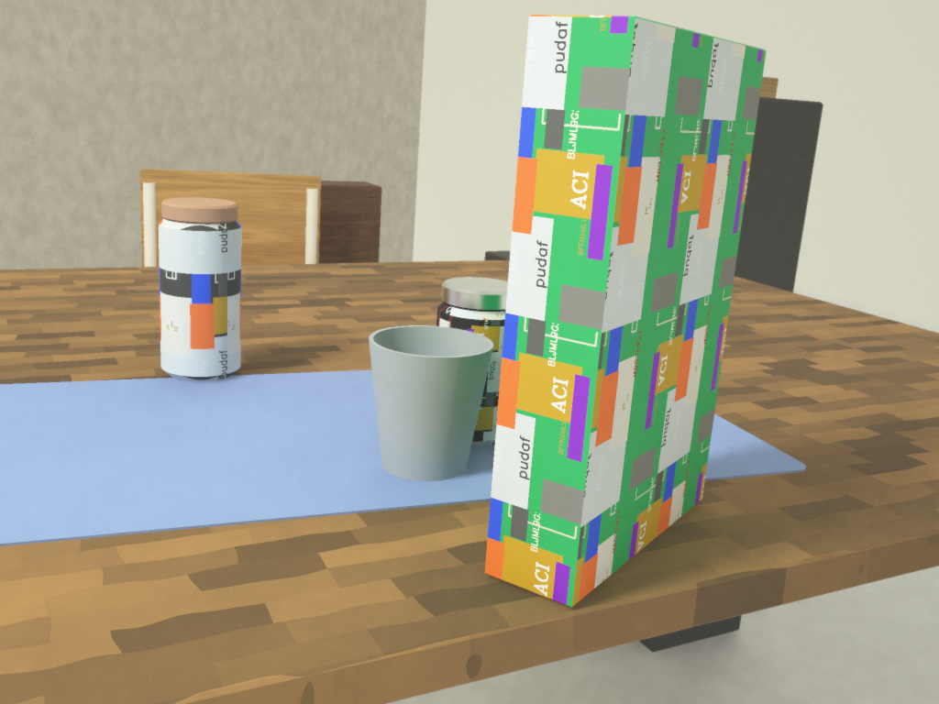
[request] Which of these is closer to the viewer: point x=90, y=155 or the cup at x=427, y=398?
[reply] The cup at x=427, y=398.
[request] Checking: how far is the box at x=615, y=291 from my camera right now?
[reply] 45.7 cm.
[request] From this vantage point, how far off is the jar at x=200, y=288?
[reply] 79.0 cm.
[request] i need the depth for point x=746, y=204
[reply] 171.7 cm.
[request] How far back from the lens is point x=711, y=104?
[reply] 51.0 cm.
[request] What depth does the camera see point x=568, y=519 at?
[reply] 48.3 cm.
[request] How far off is point x=661, y=399 from whoever took this picture?
[reply] 53.8 cm.
[request] Find the distance between point x=652, y=468 and the camera.
[reply] 54.9 cm.
